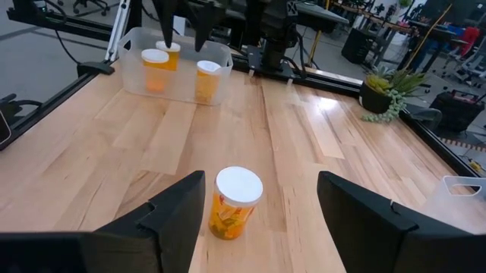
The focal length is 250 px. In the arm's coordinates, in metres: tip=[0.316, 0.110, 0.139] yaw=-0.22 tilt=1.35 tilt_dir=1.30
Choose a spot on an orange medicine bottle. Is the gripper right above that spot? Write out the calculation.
Orange medicine bottle: at (237, 200)
Going straight down, the gripper lands: below the picture
Offset right in the picture ≈ 0.006 m
Offset up in the picture ≈ 0.070 m
Picture right, in the arm's axes = (cos(yaw), sin(yaw)) = (cos(-0.22), sin(-0.22)) = (0.976, -0.218)
Picture up, in the arm's axes = (-sin(yaw), cos(yaw)) = (0.218, 0.976)
Move = offset right × picture right + offset up × picture up = 0.006 × (0.976, -0.218) + 0.070 × (0.218, 0.976) = (0.021, 0.067) m
Target = tip + move = (0.316, 0.110) + (0.021, 0.067) = (0.337, 0.177) m
Distance to move = √(0.021² + 0.067²) = 0.070 m
Lined up (within 0.02 m)? 0.070 ≥ 0.02, so no
